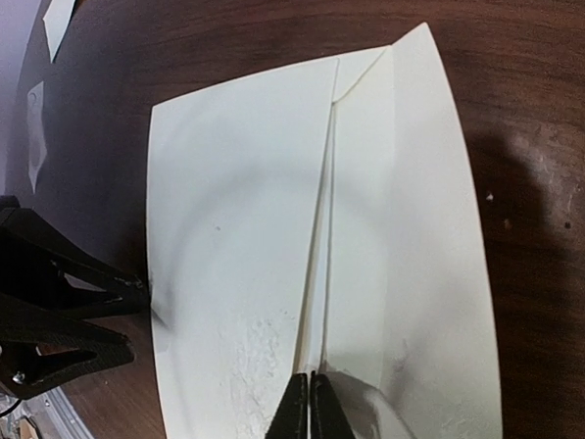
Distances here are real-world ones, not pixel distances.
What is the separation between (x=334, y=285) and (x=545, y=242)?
5.6cm

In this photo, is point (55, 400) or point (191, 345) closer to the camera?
point (191, 345)

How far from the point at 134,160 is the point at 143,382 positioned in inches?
4.71

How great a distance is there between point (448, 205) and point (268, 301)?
61mm

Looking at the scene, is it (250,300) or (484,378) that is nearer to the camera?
(484,378)

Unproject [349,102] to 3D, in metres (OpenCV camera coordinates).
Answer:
(0.015, -0.032, 0.086)

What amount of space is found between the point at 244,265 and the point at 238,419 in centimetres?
6.4

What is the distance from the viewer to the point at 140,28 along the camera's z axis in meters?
0.152

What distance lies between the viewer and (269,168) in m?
0.102

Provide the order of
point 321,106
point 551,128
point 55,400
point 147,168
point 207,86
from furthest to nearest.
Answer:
point 55,400 > point 147,168 > point 207,86 > point 321,106 > point 551,128

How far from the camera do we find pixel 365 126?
84 mm

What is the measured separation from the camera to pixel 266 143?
0.336ft

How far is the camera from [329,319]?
0.297ft

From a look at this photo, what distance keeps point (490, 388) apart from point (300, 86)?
0.099 metres

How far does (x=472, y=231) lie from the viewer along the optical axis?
68 mm

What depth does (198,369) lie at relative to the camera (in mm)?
125

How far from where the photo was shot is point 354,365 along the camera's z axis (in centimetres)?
8.6

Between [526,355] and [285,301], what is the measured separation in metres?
0.070

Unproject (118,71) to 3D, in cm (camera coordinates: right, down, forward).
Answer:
(-10.4, -8.7, 16.4)

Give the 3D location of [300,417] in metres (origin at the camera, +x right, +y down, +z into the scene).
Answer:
(0.002, 0.047, 0.069)

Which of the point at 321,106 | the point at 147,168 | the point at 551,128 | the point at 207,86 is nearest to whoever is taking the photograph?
the point at 551,128

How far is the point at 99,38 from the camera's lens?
0.613 feet

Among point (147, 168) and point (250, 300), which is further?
point (147, 168)
